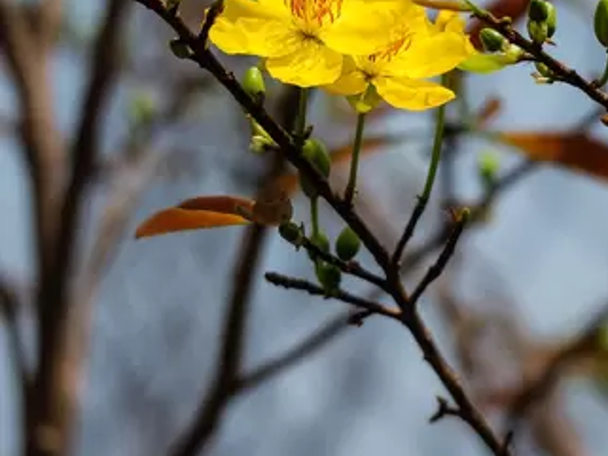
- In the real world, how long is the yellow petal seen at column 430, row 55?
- close to 0.020 m
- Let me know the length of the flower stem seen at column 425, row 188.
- About 0.039 m.
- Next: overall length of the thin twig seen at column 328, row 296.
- About 0.031 m, I think.
